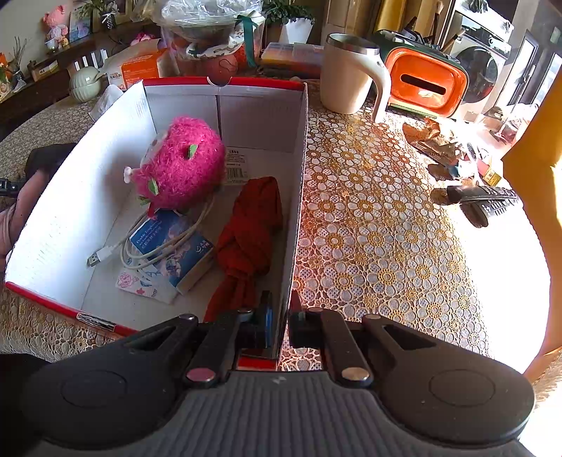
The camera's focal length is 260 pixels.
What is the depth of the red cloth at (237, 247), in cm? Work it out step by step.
Real span ≈ 4.6 cm
Endpoints: (218, 242), (271, 258)
Span in the image = √((271 - 218)² + (258 - 242)²) = 55 px
Distance from the camera = focal length · real span / span in the image = 260 · 4.6 / 55 = 21.7 cm
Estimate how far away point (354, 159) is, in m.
0.346
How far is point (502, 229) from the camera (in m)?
0.297
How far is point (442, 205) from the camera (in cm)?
31.2
